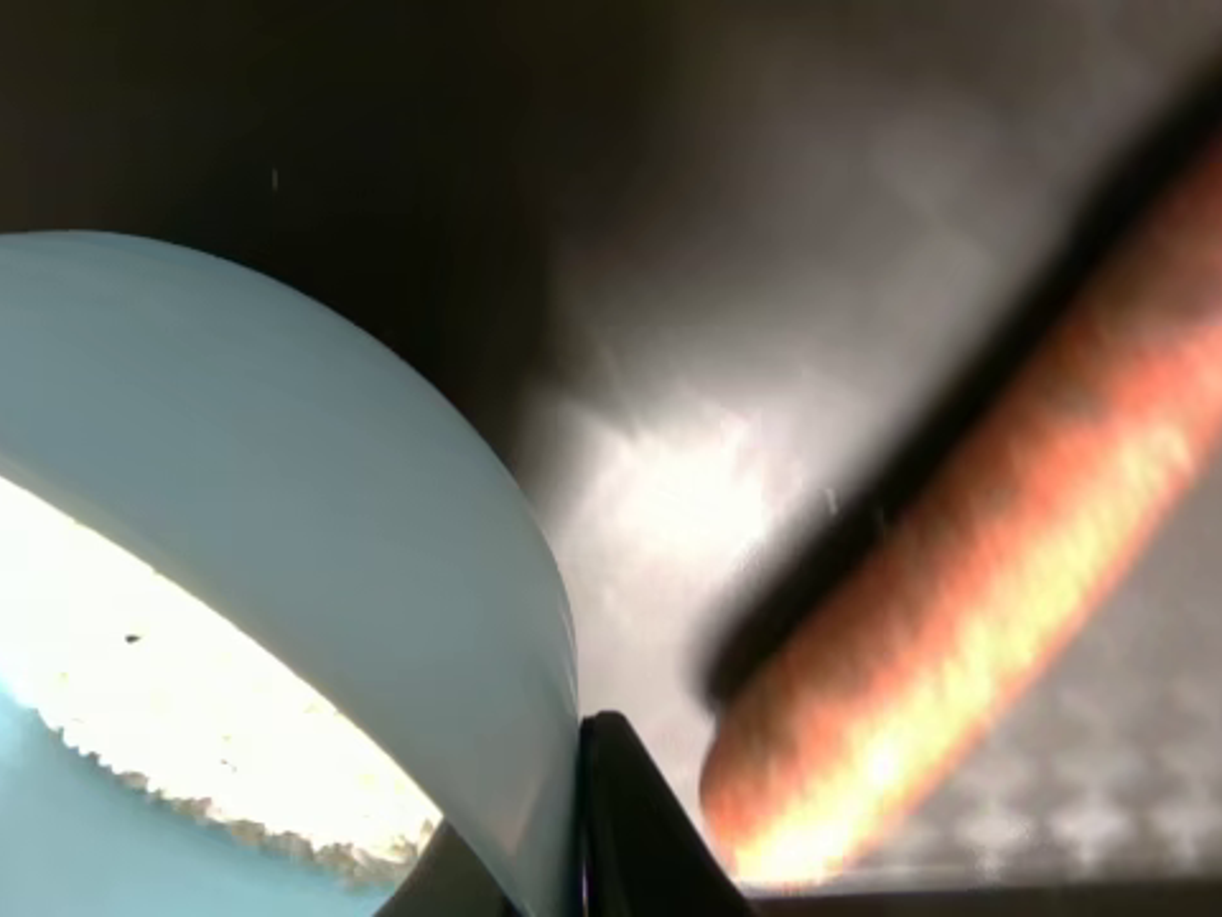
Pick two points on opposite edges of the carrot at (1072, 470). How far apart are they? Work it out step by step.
True span: about 2.4 cm
Endpoints: (995, 405), (1150, 537)
Span in pixels = sqrt((1150 - 995)^2 + (537 - 405)^2) = 204 px
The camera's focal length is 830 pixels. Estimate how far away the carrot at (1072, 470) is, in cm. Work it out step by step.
Distance = focal length * true span / span in pixels = 830 * 2.4 / 204 = 9.8 cm
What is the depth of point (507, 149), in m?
0.104
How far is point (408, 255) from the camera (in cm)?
11.2
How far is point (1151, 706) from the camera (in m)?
0.140
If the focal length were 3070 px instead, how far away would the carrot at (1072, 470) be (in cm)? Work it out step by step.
Distance = focal length * true span / span in pixels = 3070 * 2.4 / 204 = 36.1 cm
